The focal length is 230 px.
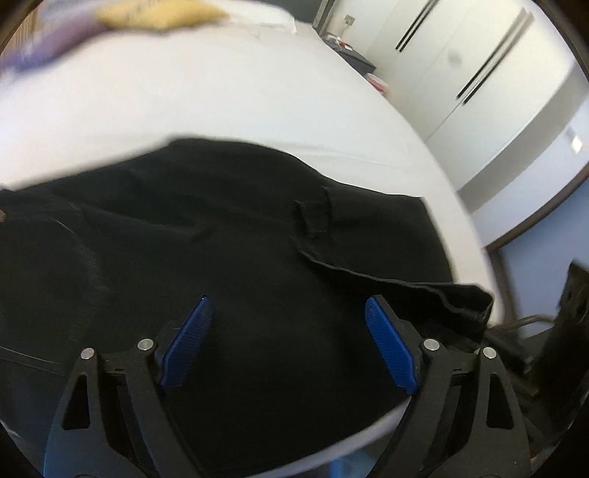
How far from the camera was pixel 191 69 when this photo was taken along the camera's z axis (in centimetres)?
36.8

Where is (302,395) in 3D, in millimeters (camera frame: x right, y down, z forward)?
(8, 111, 141)

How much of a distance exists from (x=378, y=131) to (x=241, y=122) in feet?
1.122

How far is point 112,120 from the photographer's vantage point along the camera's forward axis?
0.232 metres

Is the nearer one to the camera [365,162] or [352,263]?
[352,263]

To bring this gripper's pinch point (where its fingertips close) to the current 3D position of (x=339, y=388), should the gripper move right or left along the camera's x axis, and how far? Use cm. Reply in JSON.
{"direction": "right", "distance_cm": 3.8}

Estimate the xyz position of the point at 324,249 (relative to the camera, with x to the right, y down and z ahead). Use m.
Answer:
(0.032, 0.007, 0.217)

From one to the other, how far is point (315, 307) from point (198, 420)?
128 millimetres

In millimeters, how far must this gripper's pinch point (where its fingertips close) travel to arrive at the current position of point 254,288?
56

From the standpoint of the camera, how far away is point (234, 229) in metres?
0.202

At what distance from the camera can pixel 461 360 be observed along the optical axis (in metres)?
0.062

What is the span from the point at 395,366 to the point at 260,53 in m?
0.802

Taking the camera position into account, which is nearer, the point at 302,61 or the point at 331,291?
the point at 331,291

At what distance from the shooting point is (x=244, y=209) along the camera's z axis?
215 mm

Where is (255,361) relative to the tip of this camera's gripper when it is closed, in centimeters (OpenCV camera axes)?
(-2.5, 4.9, 1.5)

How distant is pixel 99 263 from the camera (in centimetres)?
14.4

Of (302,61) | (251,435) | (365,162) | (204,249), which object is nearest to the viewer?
(251,435)

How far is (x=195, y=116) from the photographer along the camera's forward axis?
0.288 m

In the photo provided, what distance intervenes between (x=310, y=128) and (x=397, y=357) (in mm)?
384

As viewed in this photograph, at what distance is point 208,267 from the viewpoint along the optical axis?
0.578ft

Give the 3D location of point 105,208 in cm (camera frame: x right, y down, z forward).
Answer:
(-17.7, -3.3, 16.7)

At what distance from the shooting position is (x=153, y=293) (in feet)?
0.494

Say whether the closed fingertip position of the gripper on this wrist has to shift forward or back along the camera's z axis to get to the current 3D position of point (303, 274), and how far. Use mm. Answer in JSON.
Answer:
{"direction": "forward", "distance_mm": 67}

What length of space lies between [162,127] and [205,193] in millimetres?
155

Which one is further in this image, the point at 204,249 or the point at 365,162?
the point at 365,162

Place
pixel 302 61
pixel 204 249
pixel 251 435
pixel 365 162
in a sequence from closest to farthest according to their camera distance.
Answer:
1. pixel 251 435
2. pixel 204 249
3. pixel 365 162
4. pixel 302 61

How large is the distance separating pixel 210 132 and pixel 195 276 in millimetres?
215
